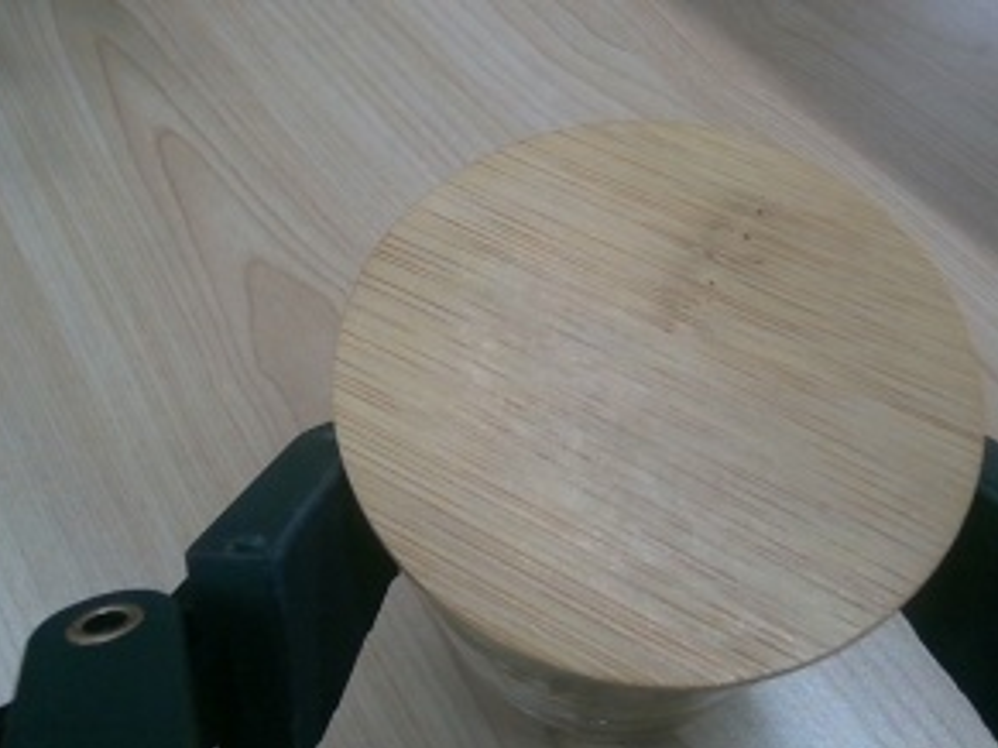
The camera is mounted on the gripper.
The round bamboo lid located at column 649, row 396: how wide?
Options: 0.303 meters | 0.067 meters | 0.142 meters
0.067 meters
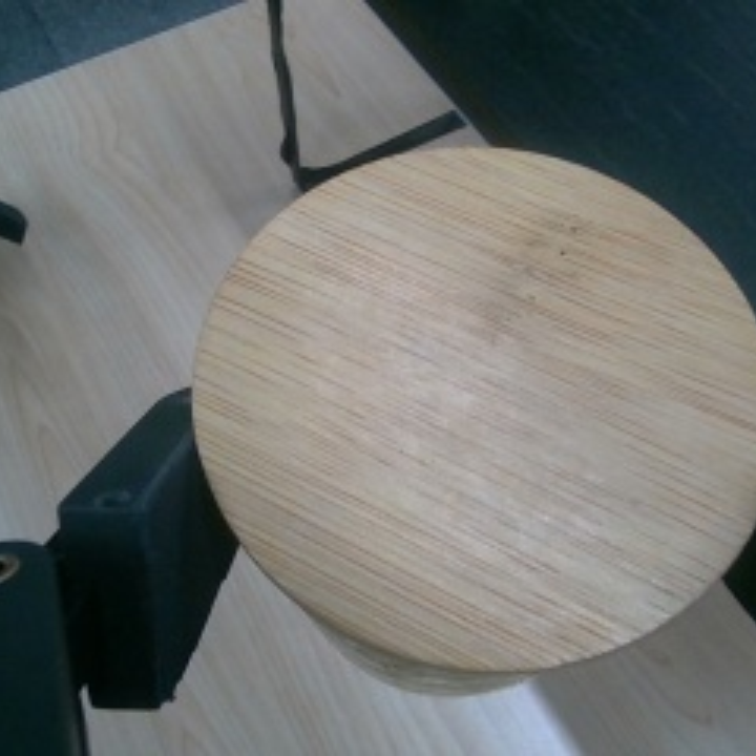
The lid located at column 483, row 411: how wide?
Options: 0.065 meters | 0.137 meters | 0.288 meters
0.065 meters
